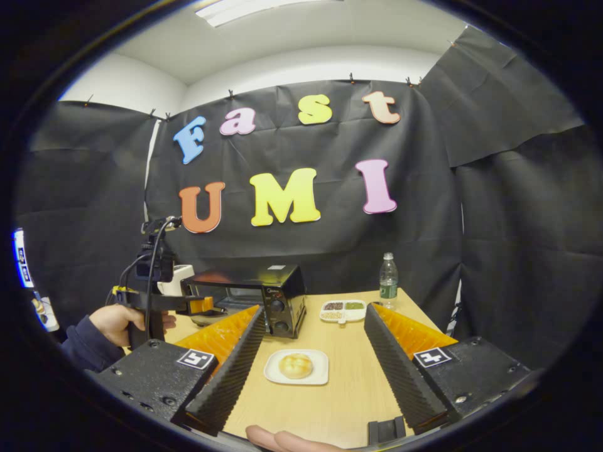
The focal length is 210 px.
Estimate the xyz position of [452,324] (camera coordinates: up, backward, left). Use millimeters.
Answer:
(-704, -828, -945)

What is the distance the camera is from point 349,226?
94.0cm

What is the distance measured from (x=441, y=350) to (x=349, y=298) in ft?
2.43

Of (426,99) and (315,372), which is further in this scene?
(426,99)

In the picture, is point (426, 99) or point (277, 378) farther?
point (426, 99)

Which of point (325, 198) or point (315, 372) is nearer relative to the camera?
point (315, 372)

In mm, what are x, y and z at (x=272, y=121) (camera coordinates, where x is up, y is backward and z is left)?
(695, -1011, 179)

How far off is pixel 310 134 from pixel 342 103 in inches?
12.74

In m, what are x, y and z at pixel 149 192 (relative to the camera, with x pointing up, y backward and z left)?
(0.266, -1.046, 1.042)

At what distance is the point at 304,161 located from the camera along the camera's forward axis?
1.00 m

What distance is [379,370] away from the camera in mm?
301

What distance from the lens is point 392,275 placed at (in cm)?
58.3

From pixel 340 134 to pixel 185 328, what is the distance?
1.23 m

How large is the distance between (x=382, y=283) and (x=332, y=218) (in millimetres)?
463

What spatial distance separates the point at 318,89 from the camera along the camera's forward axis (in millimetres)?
970

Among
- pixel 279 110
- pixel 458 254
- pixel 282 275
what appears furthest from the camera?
pixel 279 110

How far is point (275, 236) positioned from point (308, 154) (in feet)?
1.70

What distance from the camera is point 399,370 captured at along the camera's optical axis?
0.204ft

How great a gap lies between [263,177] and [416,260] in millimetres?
938

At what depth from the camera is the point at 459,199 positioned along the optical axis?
2.685ft

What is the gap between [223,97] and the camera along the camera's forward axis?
1.04m

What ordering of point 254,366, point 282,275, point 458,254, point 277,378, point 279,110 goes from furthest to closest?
point 279,110, point 458,254, point 282,275, point 254,366, point 277,378

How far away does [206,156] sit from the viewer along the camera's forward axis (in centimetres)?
104.5
